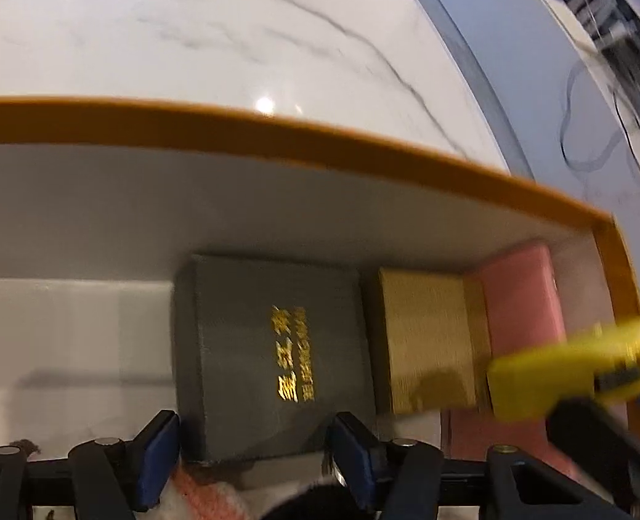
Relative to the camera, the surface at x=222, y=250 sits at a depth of 6.7 inches.
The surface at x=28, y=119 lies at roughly 3.7 inches from the camera.
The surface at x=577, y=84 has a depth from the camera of 38.5 inches.
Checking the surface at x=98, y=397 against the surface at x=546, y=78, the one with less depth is the surface at x=98, y=397.
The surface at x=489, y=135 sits 14.3 inches from the camera.
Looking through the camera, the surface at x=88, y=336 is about 6.7 inches away.
